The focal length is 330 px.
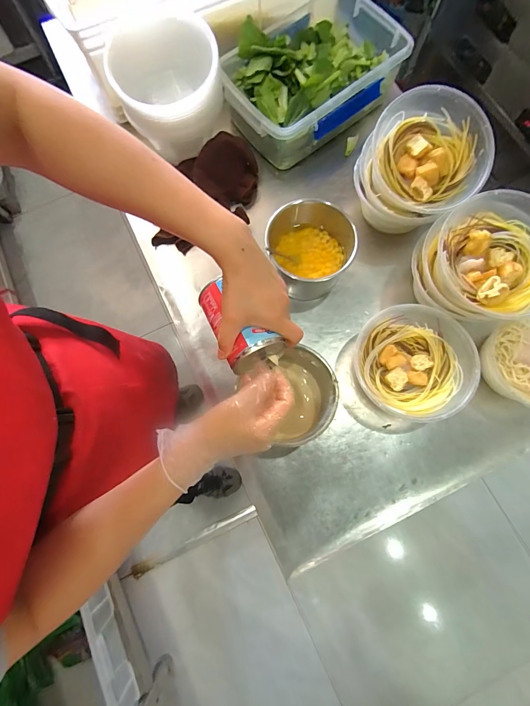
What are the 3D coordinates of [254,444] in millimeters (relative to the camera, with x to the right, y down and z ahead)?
(-11, 90, 325)

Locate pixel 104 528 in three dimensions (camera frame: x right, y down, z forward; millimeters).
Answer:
(-155, 169, 314)

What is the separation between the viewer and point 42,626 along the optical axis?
285 mm

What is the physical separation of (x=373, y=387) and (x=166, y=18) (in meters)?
0.651

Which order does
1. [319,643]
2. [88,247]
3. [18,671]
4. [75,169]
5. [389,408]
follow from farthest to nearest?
[88,247], [319,643], [18,671], [389,408], [75,169]

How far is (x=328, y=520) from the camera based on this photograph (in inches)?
18.94

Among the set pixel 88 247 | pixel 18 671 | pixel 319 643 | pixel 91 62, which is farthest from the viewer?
pixel 88 247

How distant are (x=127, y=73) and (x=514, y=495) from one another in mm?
1768

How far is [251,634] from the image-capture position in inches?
46.27

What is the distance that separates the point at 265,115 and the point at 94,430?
558 mm

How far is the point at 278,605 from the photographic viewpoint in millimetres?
1188

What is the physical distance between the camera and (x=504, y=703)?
108.0 cm

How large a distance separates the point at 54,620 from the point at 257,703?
1261 mm

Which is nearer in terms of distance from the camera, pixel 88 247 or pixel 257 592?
pixel 257 592

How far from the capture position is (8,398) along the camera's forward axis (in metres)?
0.230

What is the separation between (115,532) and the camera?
0.314 metres

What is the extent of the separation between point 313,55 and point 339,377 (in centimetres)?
61.2

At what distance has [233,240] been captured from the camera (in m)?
0.317

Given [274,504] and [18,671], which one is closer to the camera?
[274,504]

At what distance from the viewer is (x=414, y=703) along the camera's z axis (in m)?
1.122

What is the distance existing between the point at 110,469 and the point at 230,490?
2.965ft

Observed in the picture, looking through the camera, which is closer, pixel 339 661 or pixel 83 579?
pixel 83 579

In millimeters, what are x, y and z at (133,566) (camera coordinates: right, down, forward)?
(-474, 767, 1169)
